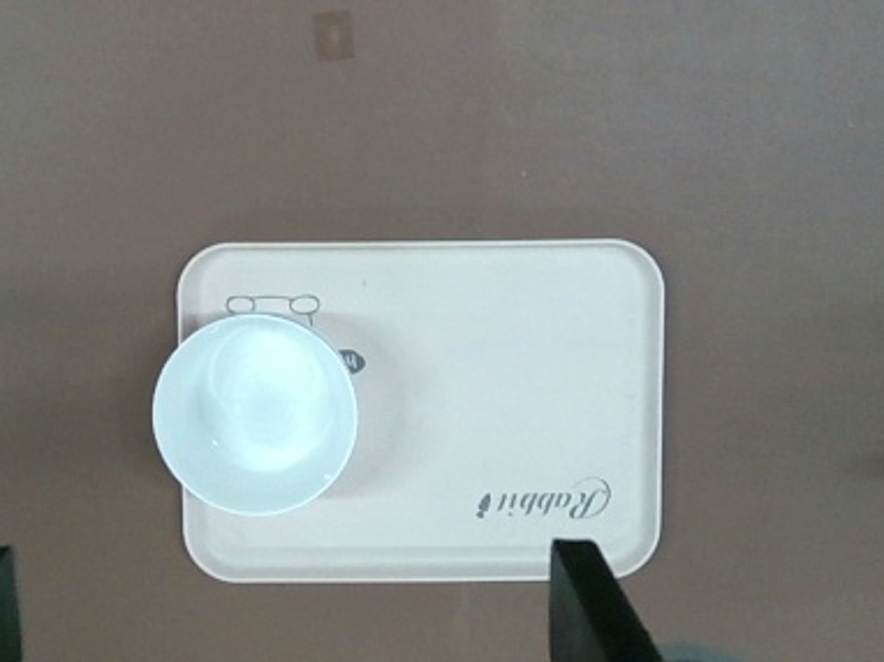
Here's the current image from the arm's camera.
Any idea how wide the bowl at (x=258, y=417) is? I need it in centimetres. 12.0cm
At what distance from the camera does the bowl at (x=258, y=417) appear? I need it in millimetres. 560mm
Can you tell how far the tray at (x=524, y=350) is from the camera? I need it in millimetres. 571mm
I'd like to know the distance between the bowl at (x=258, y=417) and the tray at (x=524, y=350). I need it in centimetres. 17.3cm
